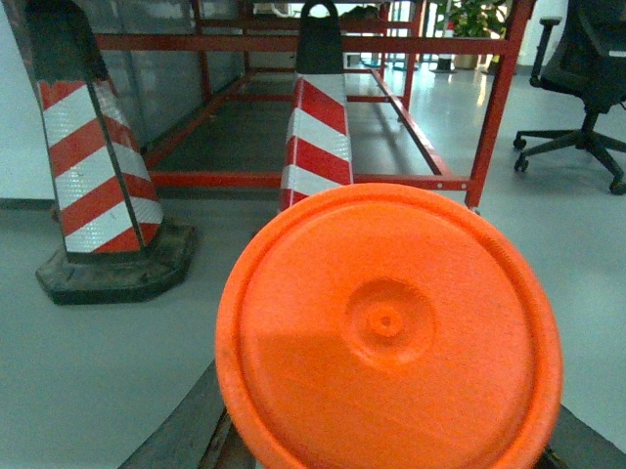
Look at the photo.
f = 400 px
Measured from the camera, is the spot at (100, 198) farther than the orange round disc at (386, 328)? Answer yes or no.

yes

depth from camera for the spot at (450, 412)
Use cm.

6.1 cm

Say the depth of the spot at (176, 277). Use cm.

103.2 cm

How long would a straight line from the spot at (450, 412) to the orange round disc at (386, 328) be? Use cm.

1.6 cm

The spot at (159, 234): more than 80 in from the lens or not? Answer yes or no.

no

